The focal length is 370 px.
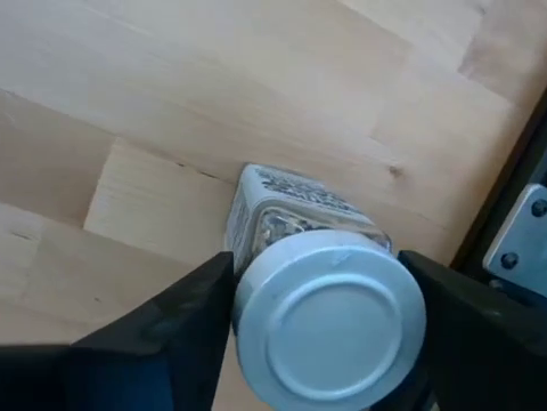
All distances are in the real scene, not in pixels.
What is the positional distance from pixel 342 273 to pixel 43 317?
0.567ft

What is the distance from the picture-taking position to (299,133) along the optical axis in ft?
0.579

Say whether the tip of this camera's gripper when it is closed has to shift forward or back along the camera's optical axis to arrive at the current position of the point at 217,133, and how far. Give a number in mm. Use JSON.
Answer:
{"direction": "forward", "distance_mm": 64}

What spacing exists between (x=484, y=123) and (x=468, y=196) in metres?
0.038

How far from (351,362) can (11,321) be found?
18.0 cm

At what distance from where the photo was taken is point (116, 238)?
180 millimetres

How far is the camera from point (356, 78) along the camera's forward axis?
172 mm

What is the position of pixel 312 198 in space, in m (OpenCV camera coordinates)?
(0.013, -0.002, 0.124)

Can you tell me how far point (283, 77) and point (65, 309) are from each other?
15.5 cm

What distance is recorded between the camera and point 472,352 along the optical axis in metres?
0.074

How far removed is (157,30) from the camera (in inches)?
6.25

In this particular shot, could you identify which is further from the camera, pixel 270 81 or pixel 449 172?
pixel 449 172

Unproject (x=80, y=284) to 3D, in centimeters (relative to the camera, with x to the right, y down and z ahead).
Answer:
(-9.4, 3.9, 18.5)

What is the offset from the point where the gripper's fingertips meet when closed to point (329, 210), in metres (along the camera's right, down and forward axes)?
(0.002, -0.017, 0.003)

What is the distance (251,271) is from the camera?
84 mm

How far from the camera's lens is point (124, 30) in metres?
0.157

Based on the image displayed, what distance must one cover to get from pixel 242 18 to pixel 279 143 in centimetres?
5.6

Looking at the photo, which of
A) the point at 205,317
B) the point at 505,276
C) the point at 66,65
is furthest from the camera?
the point at 505,276

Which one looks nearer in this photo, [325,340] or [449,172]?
[325,340]

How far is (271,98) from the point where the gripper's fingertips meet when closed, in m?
0.093

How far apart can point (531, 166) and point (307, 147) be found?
11.2 cm

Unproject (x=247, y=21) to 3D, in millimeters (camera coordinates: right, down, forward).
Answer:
(-11, -80, 161)

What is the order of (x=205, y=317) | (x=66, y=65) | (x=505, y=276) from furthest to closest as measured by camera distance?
(x=505, y=276), (x=66, y=65), (x=205, y=317)

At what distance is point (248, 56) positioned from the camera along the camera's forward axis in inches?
6.51

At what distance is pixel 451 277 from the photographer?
0.279ft

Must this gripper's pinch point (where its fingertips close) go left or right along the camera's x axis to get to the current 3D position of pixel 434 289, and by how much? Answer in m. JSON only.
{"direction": "right", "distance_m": 0.024}

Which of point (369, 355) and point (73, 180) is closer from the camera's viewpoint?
point (369, 355)
